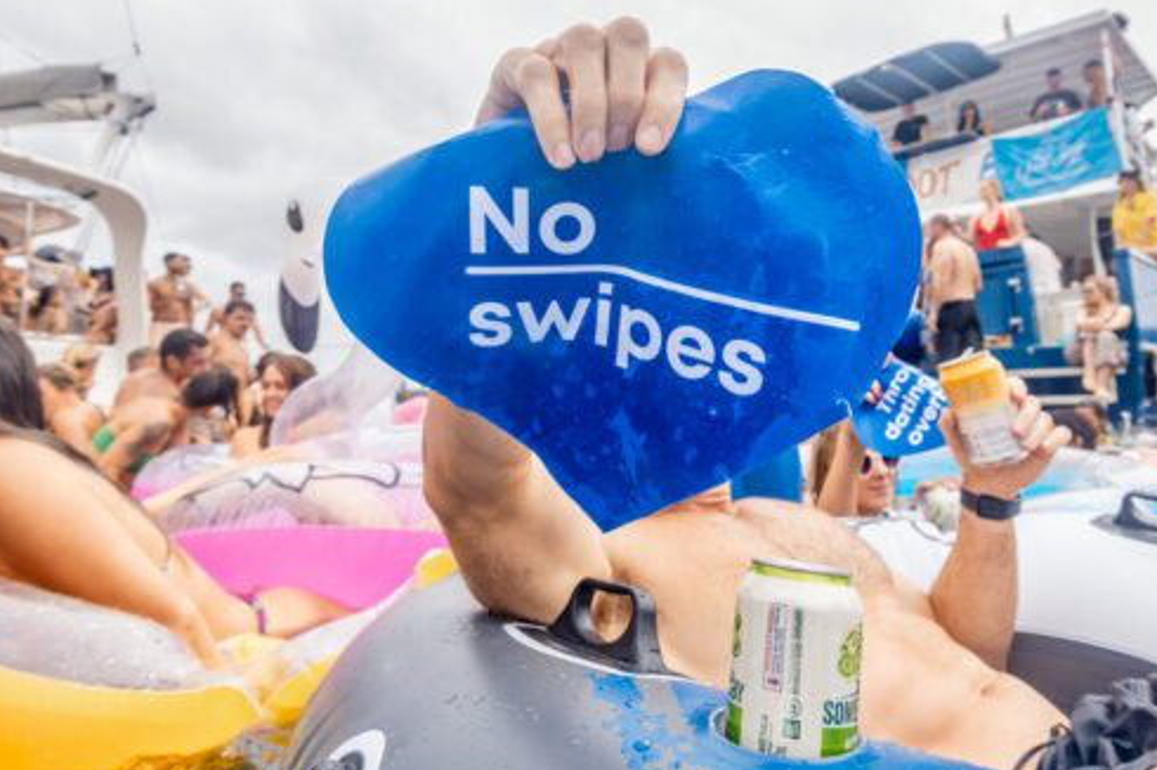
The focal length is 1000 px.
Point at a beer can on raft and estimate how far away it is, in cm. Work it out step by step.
Location: (796, 662)
Edge pixels: (794, 757), (799, 560)
Span in pixels = sqrt((799 - 794)^2 + (757 - 560)^2) = 197 px
Physical span ≈ 10.5 cm
Depth = focal length * physical span / span in pixels = 1000 * 10.5 / 197 = 53.3 cm
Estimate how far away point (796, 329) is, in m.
0.630
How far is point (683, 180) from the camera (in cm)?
61.8
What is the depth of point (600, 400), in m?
0.654
